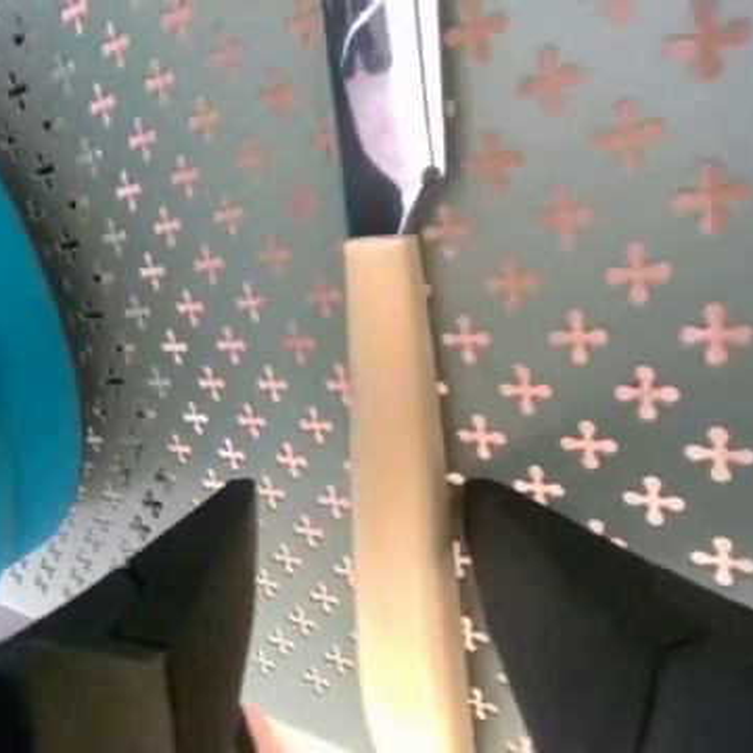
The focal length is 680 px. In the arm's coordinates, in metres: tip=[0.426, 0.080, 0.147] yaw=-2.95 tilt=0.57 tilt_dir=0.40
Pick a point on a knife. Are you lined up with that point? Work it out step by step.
Knife: at (396, 421)
Spot straight below the gripper: (364, 497)
Gap right in the image ≈ 0.007 m
Gap up in the image ≈ 0.019 m
Image right, in the arm's axes = (cos(yaw), sin(yaw)) = (cos(-2.95), sin(-2.95)) = (-0.982, -0.190)
Image up, in the arm's axes = (-sin(yaw), cos(yaw)) = (0.190, -0.982)
Move = gap right × image right + gap up × image up = 0.007 × (-0.982, -0.190) + 0.019 × (0.190, -0.982) = (-0.003, -0.020) m
New position = tip + move = (0.426, 0.080) + (-0.003, -0.020) = (0.423, 0.060) m
Distance to move = √((-0.003)² + (-0.020)²) = 0.02022 m
Lined up (within 0.02 m)? 0.02022 ≥ 0.02, so no
